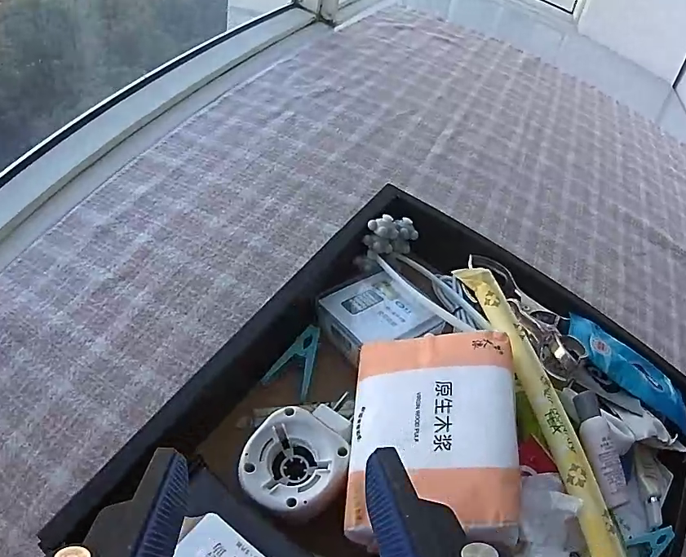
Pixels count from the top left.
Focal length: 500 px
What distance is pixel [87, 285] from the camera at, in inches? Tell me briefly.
The distance from the camera to pixel [87, 285] is 13.1in.
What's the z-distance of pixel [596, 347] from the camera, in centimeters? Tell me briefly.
The range from the camera to pixel [596, 347] is 30.5cm.
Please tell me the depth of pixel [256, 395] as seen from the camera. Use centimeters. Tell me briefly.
From the viewpoint of this photo, pixel [256, 395] is 29.5cm away.
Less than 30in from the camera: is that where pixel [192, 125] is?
Yes
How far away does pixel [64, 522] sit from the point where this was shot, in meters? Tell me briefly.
Seen from the camera, pixel [64, 522] lies at a depth of 0.187m.
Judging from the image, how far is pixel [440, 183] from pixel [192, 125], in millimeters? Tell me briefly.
Pixel [192, 125] lies at a distance from pixel [440, 183] of about 258mm.
